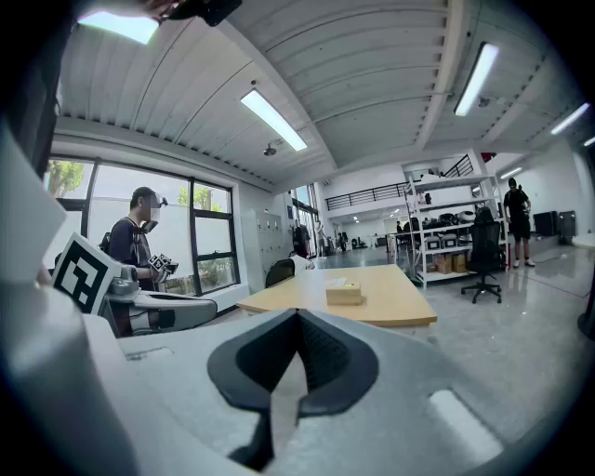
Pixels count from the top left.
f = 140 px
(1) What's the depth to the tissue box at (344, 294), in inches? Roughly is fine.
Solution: It's 23 inches away.
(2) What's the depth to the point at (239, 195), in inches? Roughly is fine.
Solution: It's 107 inches away.
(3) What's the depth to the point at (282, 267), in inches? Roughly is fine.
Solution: It's 47 inches away.
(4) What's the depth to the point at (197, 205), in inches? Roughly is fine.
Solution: It's 86 inches away.
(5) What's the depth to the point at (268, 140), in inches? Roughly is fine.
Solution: It's 78 inches away.
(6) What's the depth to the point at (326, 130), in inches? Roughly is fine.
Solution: It's 75 inches away.
